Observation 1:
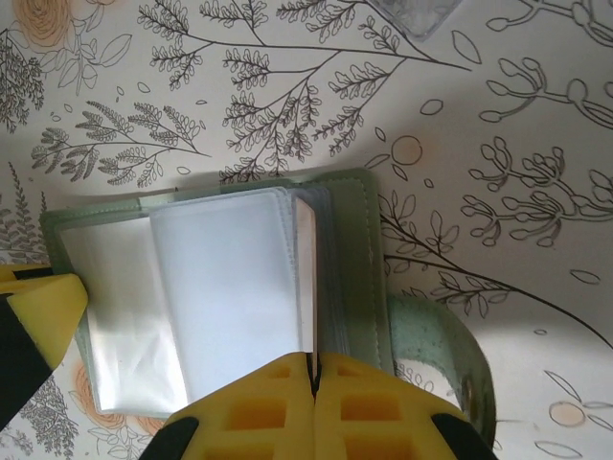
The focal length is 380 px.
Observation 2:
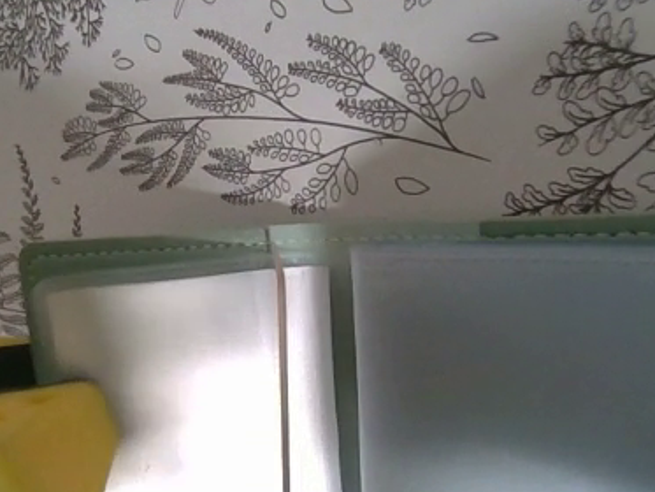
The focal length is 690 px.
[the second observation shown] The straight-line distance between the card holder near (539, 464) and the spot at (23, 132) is 0.153 m.
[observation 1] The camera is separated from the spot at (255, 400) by 0.070 m.
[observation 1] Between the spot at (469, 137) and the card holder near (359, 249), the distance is 0.047 m.
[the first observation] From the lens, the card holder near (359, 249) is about 0.122 m away.
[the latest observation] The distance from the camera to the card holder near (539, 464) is 0.117 m.
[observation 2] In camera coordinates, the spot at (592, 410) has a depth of 0.112 m.
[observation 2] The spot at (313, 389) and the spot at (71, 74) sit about 0.100 m from each other.
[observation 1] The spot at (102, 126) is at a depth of 0.162 m.
